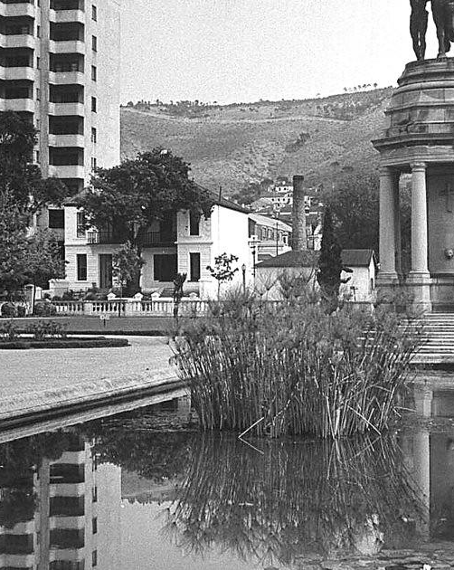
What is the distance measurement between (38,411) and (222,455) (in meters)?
3.74

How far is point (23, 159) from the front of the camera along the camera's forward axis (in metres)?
76.1

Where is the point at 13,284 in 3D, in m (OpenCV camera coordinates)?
(-9.44, -0.03, 51.88)

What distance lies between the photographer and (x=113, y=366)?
2415cm

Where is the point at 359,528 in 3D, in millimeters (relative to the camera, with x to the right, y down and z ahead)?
(1091, 2004, 9652)

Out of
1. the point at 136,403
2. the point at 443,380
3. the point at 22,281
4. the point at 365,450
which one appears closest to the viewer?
the point at 365,450

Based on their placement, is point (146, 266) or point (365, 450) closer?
point (365, 450)

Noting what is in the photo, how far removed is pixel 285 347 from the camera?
1460cm

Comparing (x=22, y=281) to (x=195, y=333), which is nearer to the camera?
(x=195, y=333)

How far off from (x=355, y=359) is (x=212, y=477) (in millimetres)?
3318

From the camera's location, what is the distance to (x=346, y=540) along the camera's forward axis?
9.23 meters

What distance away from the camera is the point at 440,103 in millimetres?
36004

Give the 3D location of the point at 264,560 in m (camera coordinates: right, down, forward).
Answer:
(0.28, 2.03, 8.68)

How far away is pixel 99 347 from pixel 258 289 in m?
18.6

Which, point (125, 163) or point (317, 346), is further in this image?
point (125, 163)

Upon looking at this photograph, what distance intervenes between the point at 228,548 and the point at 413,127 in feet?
93.4

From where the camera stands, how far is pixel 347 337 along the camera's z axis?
14.6 meters

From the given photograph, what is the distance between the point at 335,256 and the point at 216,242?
1486 cm

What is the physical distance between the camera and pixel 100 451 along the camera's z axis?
45.6 feet

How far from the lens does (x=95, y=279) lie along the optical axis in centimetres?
7609

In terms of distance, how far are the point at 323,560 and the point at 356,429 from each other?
6.57 meters

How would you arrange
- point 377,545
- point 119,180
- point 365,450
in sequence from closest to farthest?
point 377,545 < point 365,450 < point 119,180

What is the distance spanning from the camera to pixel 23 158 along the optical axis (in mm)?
76262
